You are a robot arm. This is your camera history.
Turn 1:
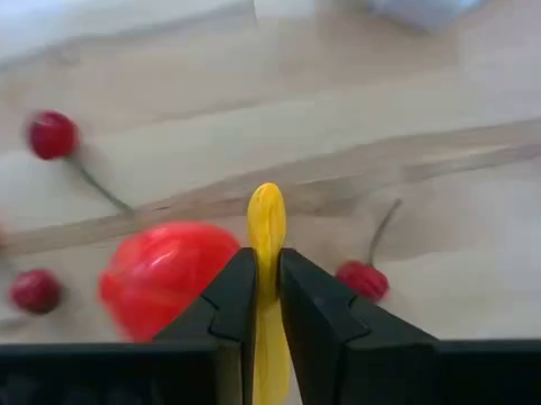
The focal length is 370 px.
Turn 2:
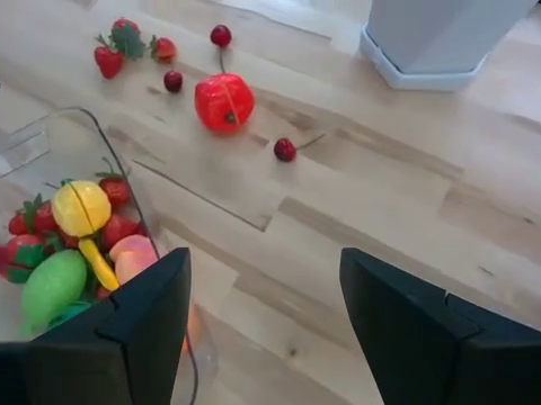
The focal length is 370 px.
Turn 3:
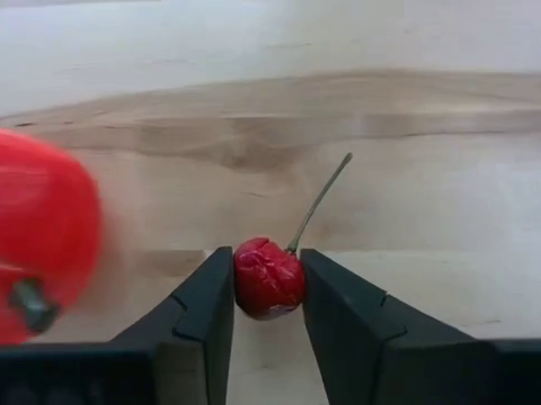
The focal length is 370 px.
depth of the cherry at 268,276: 9.8 centimeters
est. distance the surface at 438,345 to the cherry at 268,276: 5.4 centimeters
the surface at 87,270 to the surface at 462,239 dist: 11.3 centimeters
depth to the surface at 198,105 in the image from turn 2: 36.1 centimeters
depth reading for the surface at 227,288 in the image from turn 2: 33.5 centimeters
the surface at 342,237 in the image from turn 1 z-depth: 18.1 centimeters
